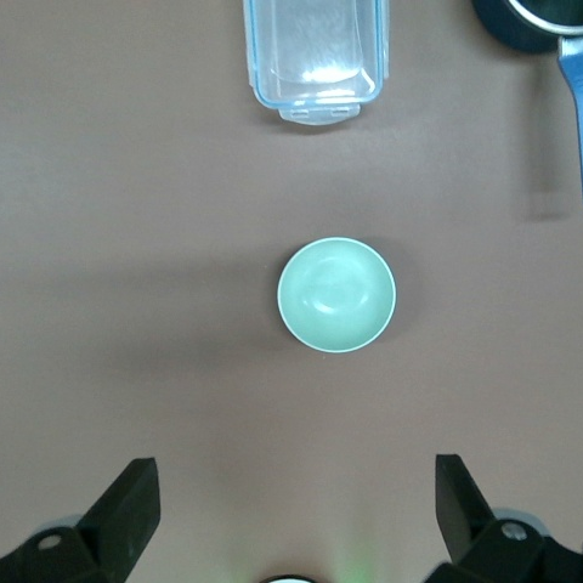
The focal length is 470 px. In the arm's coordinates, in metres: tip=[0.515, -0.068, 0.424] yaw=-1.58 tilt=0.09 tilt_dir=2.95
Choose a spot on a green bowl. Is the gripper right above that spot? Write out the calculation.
Green bowl: pixel (338, 286)
Going straight down, the gripper lands at: (321, 273)
Error right in the image ≈ 0.020 m
Error up in the image ≈ -0.016 m
Image right, in the arm's axes = (cos(yaw), sin(yaw)) = (cos(-1.58), sin(-1.58)) = (-0.009, -1.000)
Image up, in the arm's axes = (-sin(yaw), cos(yaw)) = (1.000, -0.009)
Move = error right × image right + error up × image up = 0.020 × (-0.009, -1.000) + (-0.016) × (1.000, -0.009) = (-0.016, -0.020) m
Target = tip + move = (0.515, -0.068) + (-0.016, -0.020) = (0.499, -0.088) m
Distance to move = √((-0.016)² + (-0.020)²) = 0.026 m
Lined up (within 0.02 m)? 0.026 ≥ 0.02, so no
